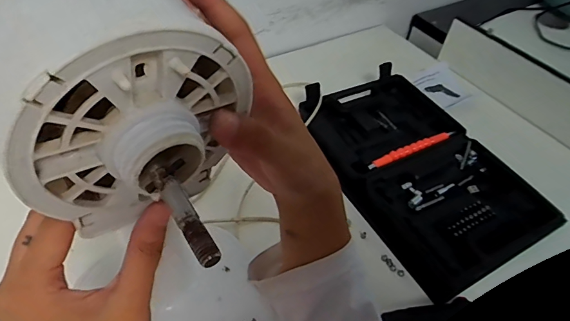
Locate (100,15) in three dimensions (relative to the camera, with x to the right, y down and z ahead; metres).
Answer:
(-0.063, -0.050, 0.137)

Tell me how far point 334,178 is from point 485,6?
988mm

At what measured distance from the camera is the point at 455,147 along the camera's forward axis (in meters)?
0.58

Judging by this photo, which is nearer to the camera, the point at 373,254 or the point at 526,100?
the point at 373,254

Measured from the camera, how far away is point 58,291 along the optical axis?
18.9 cm

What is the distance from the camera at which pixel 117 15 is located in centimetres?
13.9

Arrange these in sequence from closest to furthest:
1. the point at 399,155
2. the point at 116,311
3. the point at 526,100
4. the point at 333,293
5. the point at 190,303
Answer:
the point at 116,311 → the point at 333,293 → the point at 190,303 → the point at 399,155 → the point at 526,100

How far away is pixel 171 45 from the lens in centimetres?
14.6

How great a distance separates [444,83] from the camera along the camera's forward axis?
2.478 ft

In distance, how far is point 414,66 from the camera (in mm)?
764

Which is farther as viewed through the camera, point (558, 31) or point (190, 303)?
point (558, 31)

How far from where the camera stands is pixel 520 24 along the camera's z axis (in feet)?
3.03

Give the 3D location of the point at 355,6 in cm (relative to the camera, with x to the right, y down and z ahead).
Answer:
(14.1, -30.9, 79.9)

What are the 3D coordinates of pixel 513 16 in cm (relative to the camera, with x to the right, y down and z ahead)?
(53.6, -33.8, 92.9)

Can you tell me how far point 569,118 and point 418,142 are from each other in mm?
279

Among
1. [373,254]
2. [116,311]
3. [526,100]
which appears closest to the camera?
[116,311]

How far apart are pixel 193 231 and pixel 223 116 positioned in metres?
0.07

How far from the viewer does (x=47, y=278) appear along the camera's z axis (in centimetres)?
18.8

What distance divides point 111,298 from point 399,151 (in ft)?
1.47

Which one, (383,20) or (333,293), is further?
(383,20)

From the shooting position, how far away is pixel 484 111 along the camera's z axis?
2.476 ft

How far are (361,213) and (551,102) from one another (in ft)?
1.31

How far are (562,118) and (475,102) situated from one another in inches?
5.93
